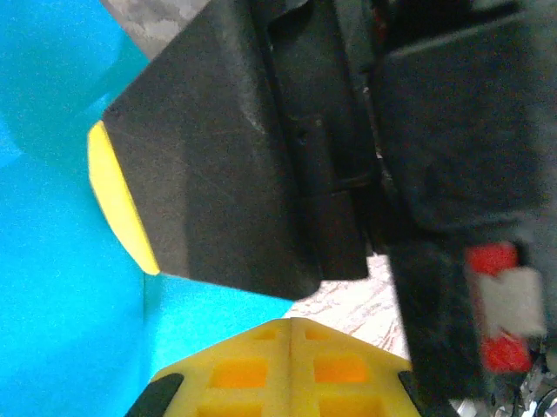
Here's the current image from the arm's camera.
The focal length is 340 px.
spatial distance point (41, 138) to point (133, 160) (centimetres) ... 4.7
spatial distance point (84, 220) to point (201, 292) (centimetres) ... 4.6
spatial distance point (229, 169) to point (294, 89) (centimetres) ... 1.9
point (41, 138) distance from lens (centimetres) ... 9.5
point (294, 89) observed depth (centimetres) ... 6.4
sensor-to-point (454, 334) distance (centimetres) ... 4.3
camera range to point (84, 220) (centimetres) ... 10.3
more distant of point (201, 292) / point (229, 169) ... point (201, 292)
